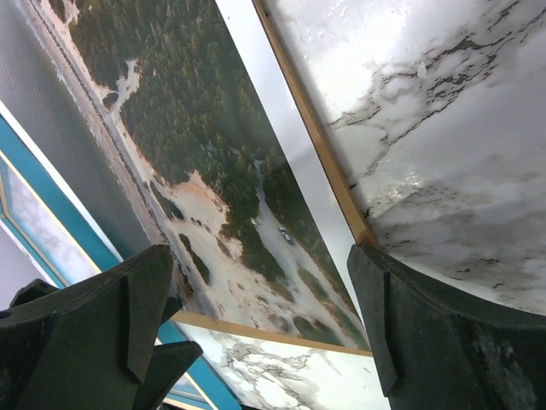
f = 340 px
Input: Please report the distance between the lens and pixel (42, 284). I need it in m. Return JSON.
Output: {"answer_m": 0.275}
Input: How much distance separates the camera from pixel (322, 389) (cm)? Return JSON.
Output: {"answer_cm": 25.0}
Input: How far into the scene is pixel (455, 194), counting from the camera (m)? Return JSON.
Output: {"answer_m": 0.116}
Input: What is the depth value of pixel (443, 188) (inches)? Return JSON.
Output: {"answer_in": 4.6}
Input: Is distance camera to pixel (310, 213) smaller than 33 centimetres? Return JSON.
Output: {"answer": true}
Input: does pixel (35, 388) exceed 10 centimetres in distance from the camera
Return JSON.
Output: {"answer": false}
